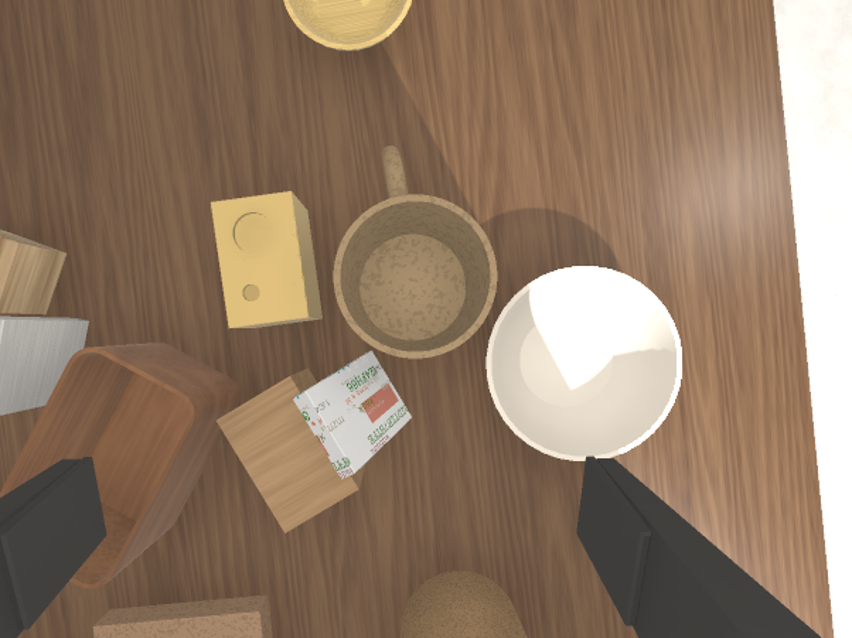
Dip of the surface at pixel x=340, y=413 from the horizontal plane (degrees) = 59
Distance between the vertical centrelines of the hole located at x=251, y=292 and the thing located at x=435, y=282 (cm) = 9
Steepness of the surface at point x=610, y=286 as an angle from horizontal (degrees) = 64
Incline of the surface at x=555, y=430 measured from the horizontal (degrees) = 53
